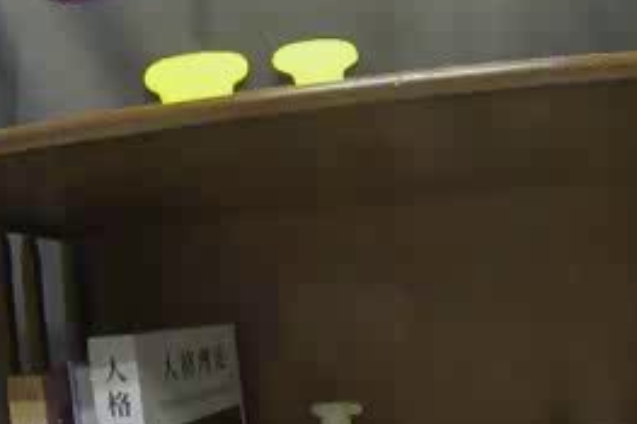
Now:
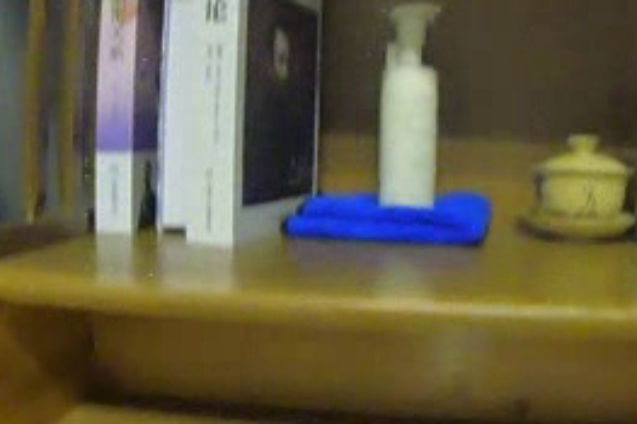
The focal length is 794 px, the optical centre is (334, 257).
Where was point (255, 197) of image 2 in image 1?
out of view
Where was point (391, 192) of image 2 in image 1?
out of view
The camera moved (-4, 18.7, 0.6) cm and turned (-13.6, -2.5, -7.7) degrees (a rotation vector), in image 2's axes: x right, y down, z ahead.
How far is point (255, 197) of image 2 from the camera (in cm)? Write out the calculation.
Same point in image 1: out of view, so can't triangulate
Estimated depth ~ 51.8 cm
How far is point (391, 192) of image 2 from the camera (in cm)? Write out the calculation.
Same point in image 1: out of view, so can't triangulate
Estimated depth ~ 57.9 cm
